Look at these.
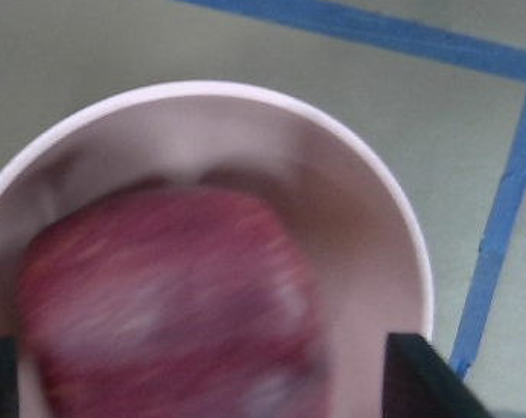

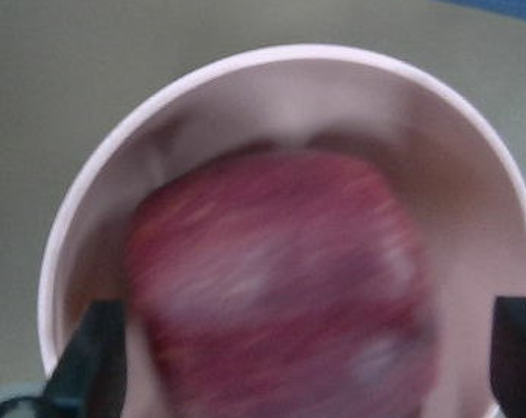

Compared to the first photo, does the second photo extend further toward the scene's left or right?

left

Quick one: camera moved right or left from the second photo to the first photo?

right

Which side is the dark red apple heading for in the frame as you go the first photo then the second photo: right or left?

right

